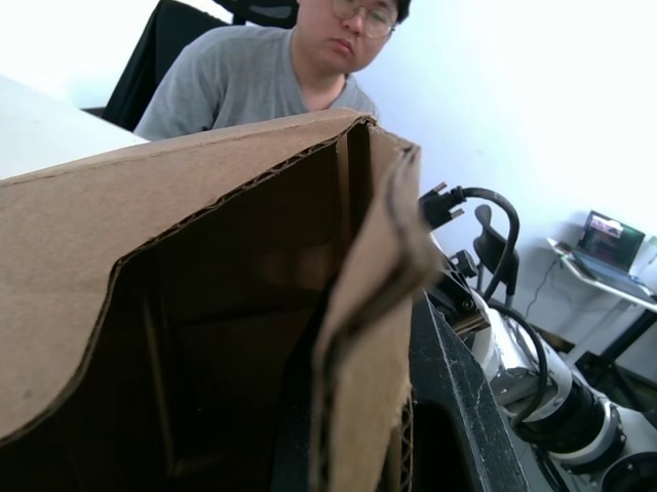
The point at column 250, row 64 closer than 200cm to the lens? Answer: Yes
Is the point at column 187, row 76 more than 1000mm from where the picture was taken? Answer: No
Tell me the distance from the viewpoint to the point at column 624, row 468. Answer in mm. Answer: Around 296mm
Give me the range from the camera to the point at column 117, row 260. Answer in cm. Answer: Around 5.5cm
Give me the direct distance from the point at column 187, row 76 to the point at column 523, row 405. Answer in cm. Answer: Around 81.7cm
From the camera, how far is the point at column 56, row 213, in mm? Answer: Around 61mm
